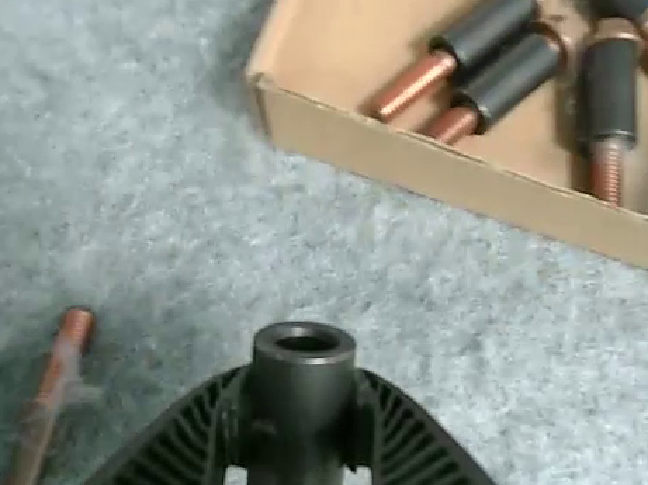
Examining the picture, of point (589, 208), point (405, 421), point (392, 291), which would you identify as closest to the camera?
point (405, 421)

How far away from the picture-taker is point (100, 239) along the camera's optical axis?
202 millimetres

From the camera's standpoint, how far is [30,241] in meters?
0.202

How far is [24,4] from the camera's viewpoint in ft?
0.757

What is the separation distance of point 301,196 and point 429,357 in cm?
6.6

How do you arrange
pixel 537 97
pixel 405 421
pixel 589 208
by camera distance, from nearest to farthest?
pixel 405 421 → pixel 589 208 → pixel 537 97

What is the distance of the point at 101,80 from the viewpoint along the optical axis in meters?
0.221

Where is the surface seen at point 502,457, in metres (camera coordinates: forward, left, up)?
(0.180, -0.051, -0.062)

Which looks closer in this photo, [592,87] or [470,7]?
[592,87]

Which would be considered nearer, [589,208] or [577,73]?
[589,208]

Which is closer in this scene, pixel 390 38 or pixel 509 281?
pixel 509 281

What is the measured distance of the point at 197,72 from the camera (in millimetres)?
222

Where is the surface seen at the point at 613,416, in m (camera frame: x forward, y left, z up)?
(0.184, -0.085, -0.051)

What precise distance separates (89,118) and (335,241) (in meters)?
0.093

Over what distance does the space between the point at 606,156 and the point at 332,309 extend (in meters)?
0.098

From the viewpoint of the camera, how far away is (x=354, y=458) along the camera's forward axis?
0.116m

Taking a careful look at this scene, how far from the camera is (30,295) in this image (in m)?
0.196

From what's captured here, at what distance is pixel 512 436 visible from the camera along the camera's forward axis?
182 millimetres

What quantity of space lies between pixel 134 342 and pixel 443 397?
0.309 ft

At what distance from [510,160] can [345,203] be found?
0.057 metres

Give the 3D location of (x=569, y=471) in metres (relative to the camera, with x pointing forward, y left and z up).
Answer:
(0.179, -0.070, -0.066)

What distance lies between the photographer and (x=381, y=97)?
209 millimetres

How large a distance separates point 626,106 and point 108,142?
166 mm
